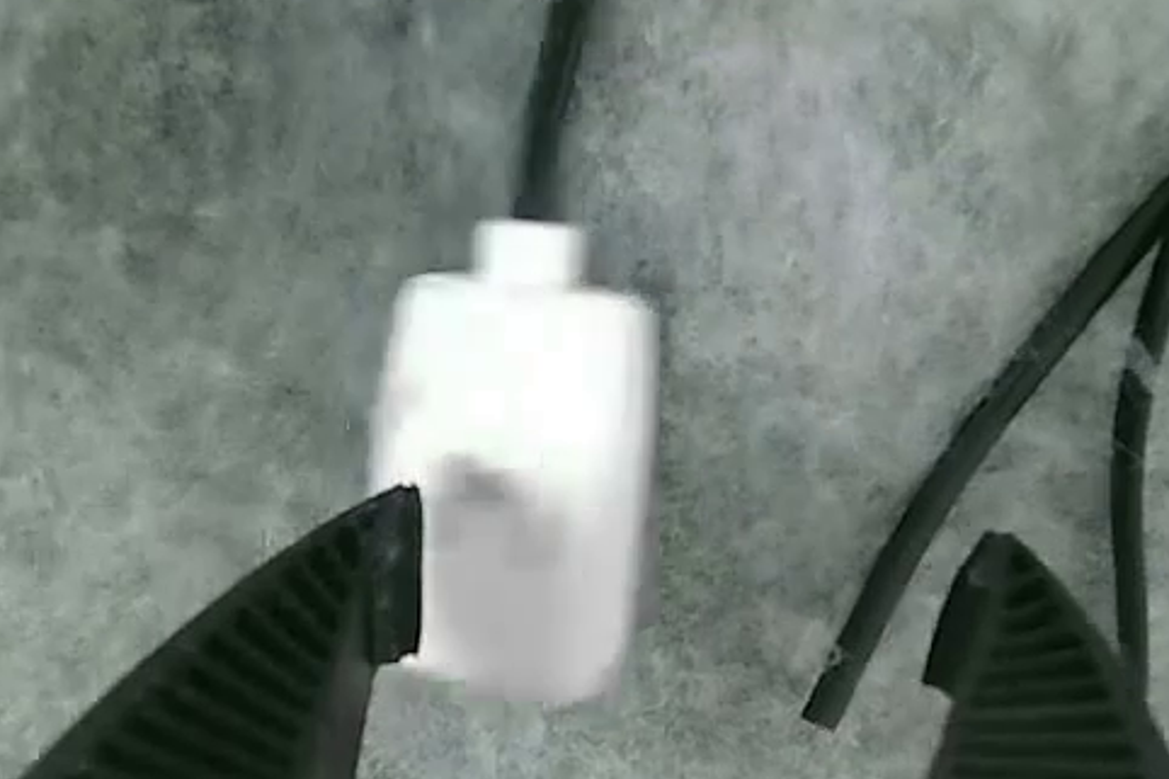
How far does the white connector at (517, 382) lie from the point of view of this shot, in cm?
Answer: 14.3 centimetres.
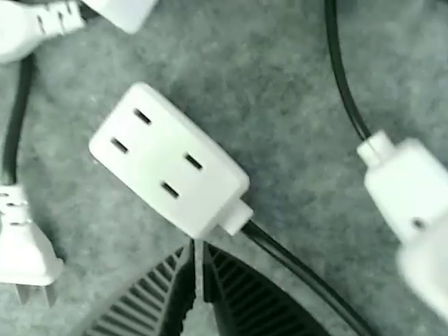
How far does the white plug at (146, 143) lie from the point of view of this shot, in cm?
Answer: 11.3 centimetres.
